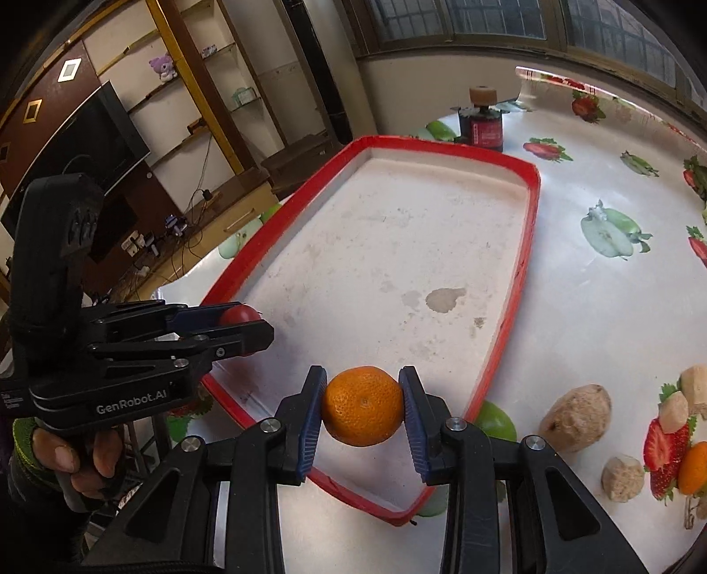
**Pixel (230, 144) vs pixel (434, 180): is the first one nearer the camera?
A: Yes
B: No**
B

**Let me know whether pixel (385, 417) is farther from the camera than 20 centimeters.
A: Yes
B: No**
B

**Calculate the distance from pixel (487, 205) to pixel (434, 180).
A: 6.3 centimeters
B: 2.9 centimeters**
A

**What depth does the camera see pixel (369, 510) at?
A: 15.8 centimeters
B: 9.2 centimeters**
B

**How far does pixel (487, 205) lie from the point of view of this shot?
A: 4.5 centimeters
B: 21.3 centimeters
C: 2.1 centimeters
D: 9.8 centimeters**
B

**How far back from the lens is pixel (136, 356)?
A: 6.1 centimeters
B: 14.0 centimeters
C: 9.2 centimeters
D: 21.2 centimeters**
C

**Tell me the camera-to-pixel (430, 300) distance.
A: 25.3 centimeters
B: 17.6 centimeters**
B

